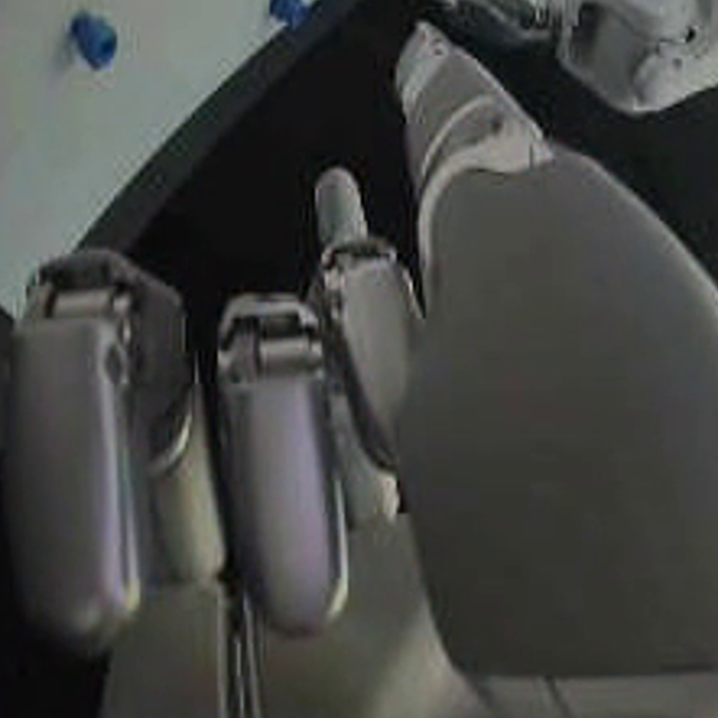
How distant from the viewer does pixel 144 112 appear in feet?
0.718

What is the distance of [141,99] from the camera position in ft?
0.679

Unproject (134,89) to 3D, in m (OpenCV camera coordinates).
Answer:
(-0.121, -0.103, 0.196)

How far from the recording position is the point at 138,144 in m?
0.235

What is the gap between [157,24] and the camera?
176mm

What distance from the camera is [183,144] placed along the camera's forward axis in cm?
31.6

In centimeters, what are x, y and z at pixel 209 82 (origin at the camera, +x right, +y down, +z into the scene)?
(-10.7, -14.2, 26.6)

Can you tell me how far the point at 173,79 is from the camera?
0.224 meters

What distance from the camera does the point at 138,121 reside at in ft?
0.717

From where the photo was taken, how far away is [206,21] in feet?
0.690

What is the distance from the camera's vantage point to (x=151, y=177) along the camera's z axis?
11.73 inches

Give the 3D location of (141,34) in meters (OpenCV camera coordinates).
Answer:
(-0.108, -0.112, 0.170)
